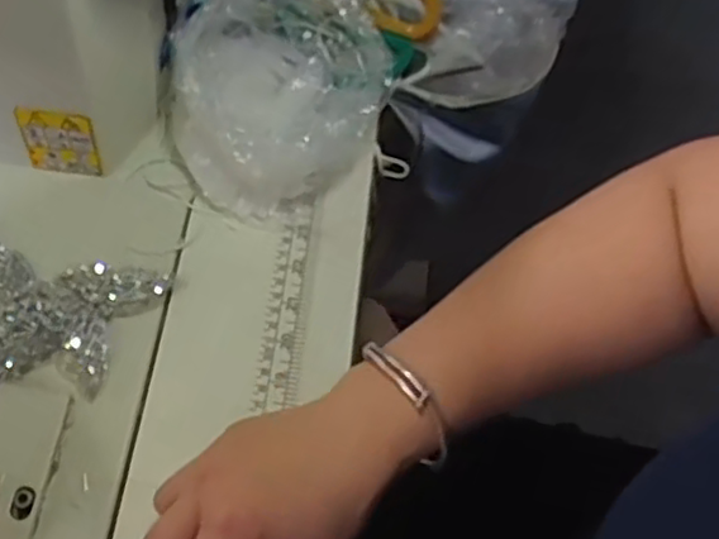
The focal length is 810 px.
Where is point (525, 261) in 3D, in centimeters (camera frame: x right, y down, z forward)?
(7.6, -0.4, 40.8)

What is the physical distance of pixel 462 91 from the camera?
1.958 feet

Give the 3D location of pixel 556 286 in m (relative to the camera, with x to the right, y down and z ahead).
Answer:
(0.088, 0.008, 0.400)

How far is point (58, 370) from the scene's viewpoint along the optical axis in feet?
1.463

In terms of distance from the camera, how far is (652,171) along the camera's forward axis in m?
0.423

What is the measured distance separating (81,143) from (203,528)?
0.266 metres

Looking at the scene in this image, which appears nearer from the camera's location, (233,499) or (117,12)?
(233,499)

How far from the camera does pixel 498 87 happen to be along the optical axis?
0.611 m

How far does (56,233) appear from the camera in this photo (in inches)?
20.84

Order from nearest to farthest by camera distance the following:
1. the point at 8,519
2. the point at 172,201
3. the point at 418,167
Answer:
the point at 8,519
the point at 172,201
the point at 418,167

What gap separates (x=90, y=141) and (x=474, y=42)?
0.962 ft

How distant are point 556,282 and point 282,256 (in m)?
0.168

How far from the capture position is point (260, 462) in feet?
1.186

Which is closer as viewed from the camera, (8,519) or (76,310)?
(8,519)

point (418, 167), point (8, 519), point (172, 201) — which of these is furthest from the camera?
point (418, 167)

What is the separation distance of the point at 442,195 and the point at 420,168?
0.040 metres

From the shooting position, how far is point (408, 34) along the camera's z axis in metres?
0.588

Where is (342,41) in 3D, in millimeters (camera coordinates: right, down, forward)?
(-13, -148, 538)

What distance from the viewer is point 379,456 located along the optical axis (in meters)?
0.368

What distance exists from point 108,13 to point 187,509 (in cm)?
27.6

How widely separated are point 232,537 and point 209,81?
0.260 meters

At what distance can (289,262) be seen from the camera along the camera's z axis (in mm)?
496

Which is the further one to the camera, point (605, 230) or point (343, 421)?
point (605, 230)
